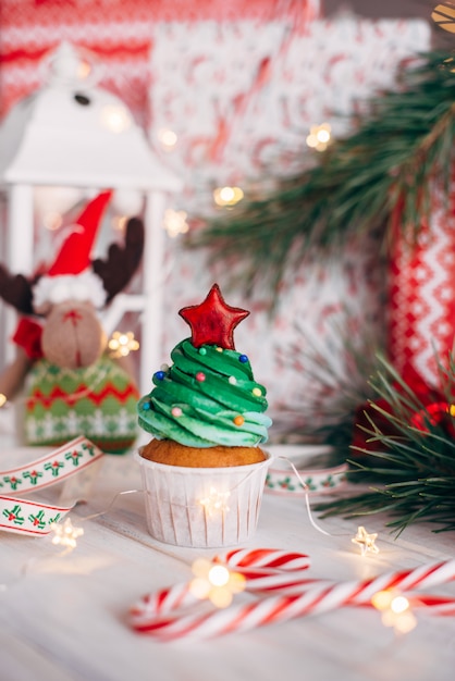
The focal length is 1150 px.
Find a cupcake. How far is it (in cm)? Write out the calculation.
Location: (205, 434)
Edge pixels: (198, 545), (216, 284)
Size in pixels = √((216 - 198)² + (545 - 284)²) = 262 px
Actual size ≈ 12.9 cm
Distance = focal length × actual size / size in pixels = 1150 × 12.9 / 262 = 56.6 cm
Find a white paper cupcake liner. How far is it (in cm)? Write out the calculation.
Location: (203, 503)
Edge pixels: (145, 502), (260, 503)
Size in pixels = √((260 - 145)² + (503 - 502)²) = 115 px
Actual size ≈ 5.7 cm
Distance = focal length × actual size / size in pixels = 1150 × 5.7 / 115 = 57.0 cm
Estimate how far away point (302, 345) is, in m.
0.835
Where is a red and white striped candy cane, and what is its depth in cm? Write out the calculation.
Location: (240, 561)
Edge pixels: (131, 611), (307, 557)
Size in pixels = √((307 - 131)² + (611 - 557)²) = 184 px
Actual size ≈ 8.4 cm
Distance = focal length × actual size / size in pixels = 1150 × 8.4 / 184 = 52.5 cm
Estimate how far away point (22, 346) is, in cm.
73.6
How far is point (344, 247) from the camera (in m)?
0.812
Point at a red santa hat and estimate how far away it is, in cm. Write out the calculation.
Location: (75, 262)
Edge pixels: (45, 311), (107, 190)
Size in pixels = √((107 - 45)² + (311 - 190)²) = 136 px
Actual size ≈ 8.6 cm
Distance = focal length × actual size / size in pixels = 1150 × 8.6 / 136 = 72.7 cm
